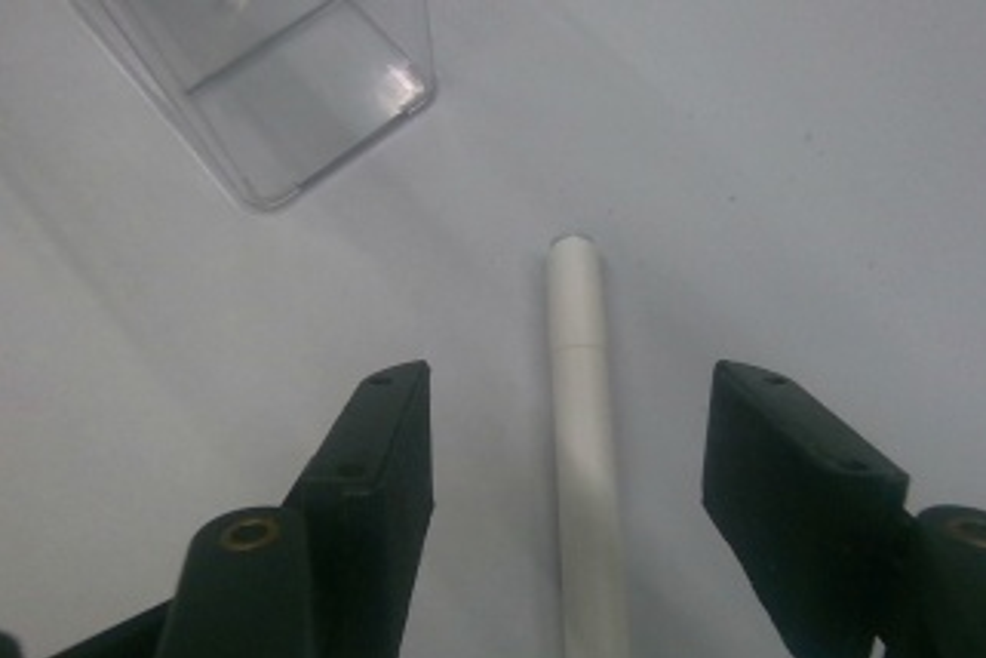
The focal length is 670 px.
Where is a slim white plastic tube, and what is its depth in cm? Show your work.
Pixel: (585, 508)
Opposite edges: (557, 490), (615, 486)
Size in pixels = √((615 − 557)² + (490 − 486)²) = 58 px
True size ≈ 1.2 cm
Distance = focal length × true size / size in pixels = 670 × 1.2 / 58 = 13.9 cm
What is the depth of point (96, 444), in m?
0.149
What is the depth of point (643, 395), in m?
0.156
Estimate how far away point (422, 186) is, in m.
0.170
